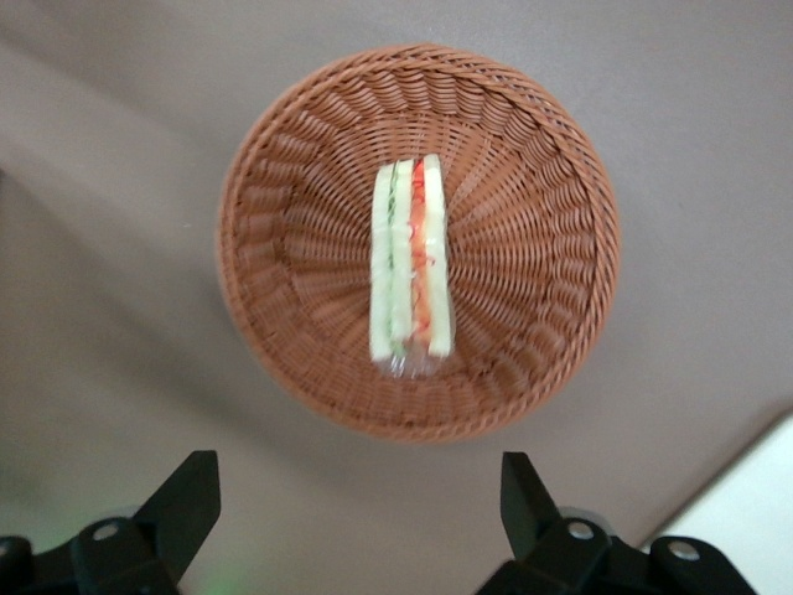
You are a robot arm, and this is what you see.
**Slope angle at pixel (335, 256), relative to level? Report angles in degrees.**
2 degrees

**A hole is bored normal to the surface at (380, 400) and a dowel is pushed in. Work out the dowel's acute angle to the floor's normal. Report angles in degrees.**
51 degrees

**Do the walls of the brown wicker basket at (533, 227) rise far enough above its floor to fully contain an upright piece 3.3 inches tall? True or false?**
false

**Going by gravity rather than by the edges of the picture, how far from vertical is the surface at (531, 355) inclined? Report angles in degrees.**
36 degrees

